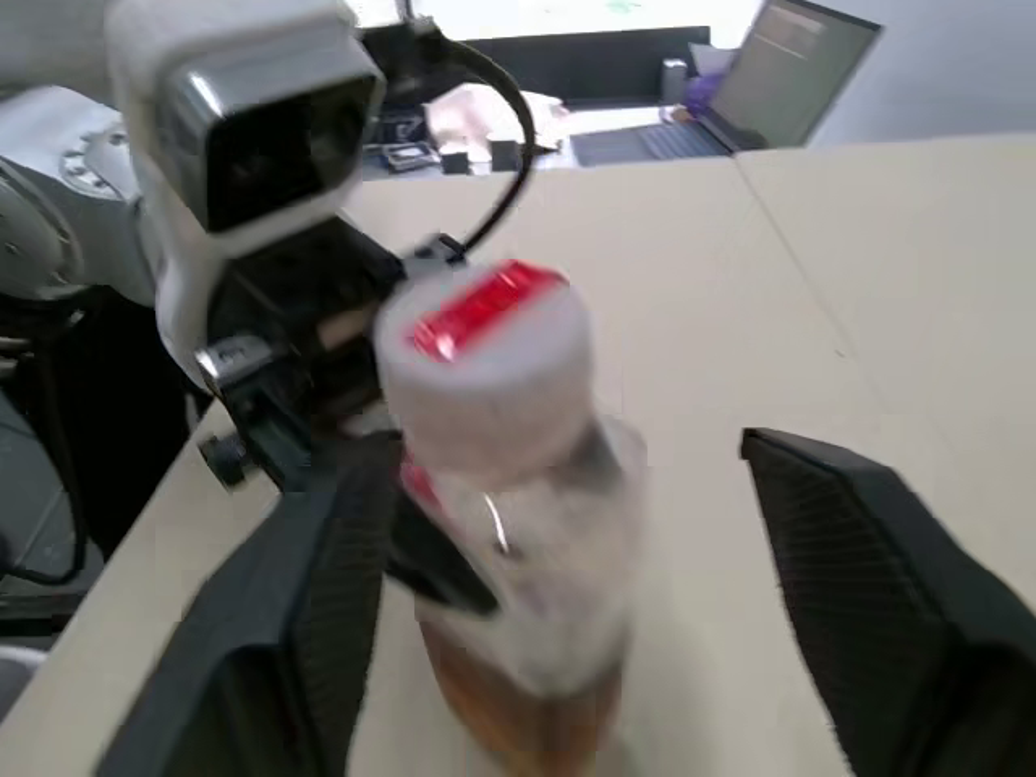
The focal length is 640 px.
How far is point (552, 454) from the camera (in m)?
0.11
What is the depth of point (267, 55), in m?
0.12
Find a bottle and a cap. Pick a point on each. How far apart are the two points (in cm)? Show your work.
Bottle: at (530, 478), depth ≈ 10.9 cm
Cap: at (483, 348), depth ≈ 10.0 cm
Offset across the image ≈ 2.3 cm
Depth offset = 10.9 − 10.0 = 0.9 cm
Distance = √(offset across the image² + depth offset²) = √(2.3² + 0.9²) = 2.5 cm
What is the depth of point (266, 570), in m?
0.06
